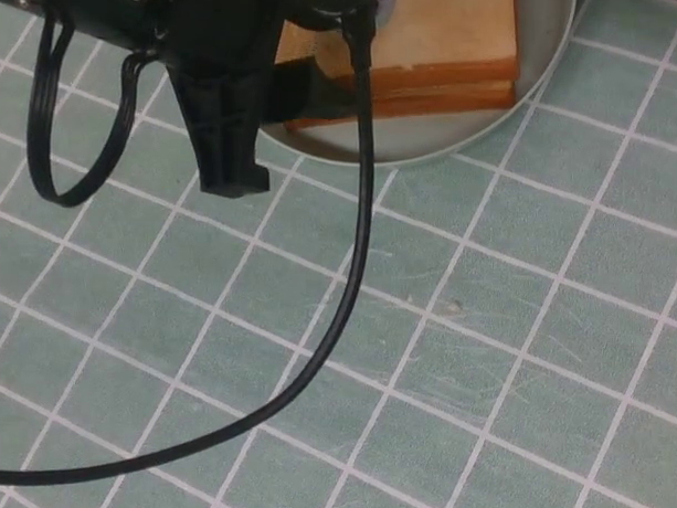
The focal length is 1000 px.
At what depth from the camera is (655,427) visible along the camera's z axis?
1.394 ft

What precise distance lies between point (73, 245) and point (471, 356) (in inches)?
8.84

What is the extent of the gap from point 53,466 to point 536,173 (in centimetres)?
27.7

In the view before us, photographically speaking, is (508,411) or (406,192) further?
(406,192)

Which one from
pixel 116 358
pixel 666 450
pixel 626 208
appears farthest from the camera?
pixel 116 358

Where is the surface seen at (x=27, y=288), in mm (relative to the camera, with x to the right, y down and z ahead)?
(-166, 19, 537)

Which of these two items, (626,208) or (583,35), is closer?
(626,208)

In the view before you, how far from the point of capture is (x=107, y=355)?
510mm

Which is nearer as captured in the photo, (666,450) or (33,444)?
(666,450)

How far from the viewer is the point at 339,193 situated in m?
0.51

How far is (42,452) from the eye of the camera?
0.50m

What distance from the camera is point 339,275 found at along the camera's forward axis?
49.3 cm

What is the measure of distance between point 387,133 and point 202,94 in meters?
0.16

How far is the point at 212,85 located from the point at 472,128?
17.4 centimetres

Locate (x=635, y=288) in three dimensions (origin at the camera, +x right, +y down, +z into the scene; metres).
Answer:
(0.135, 0.016, 0.451)

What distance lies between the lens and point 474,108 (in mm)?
498

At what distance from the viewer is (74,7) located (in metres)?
0.32

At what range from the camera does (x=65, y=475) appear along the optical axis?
481 millimetres

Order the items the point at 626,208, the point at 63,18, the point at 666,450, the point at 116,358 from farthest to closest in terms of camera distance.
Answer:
the point at 116,358 > the point at 626,208 > the point at 666,450 > the point at 63,18

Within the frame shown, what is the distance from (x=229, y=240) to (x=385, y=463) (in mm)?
145

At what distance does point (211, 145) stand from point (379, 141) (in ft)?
0.49

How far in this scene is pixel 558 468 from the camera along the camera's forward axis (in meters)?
0.43

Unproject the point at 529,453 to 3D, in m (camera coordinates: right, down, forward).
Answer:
(0.084, 0.087, 0.435)
